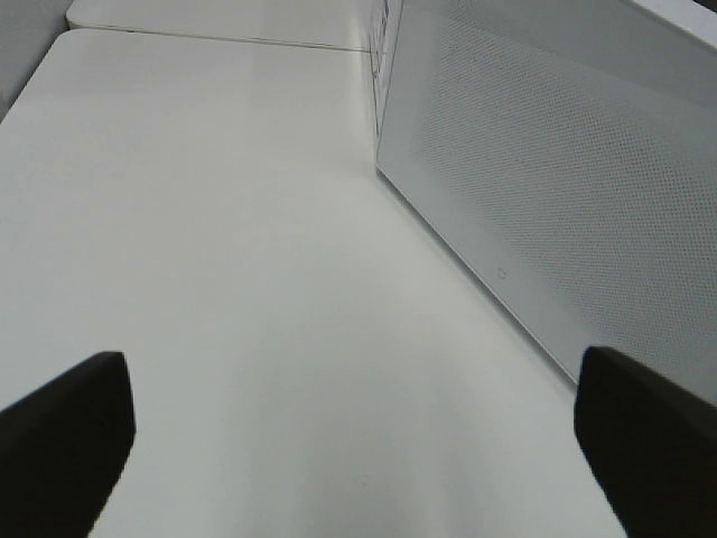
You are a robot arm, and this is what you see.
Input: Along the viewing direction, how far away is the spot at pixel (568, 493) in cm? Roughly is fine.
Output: 35 cm
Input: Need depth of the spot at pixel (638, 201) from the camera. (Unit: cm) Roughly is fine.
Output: 31 cm
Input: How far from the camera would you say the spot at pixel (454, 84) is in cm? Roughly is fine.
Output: 40 cm
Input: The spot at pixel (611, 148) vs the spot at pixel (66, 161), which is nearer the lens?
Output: the spot at pixel (611, 148)
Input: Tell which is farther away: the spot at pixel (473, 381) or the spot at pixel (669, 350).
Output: the spot at pixel (473, 381)
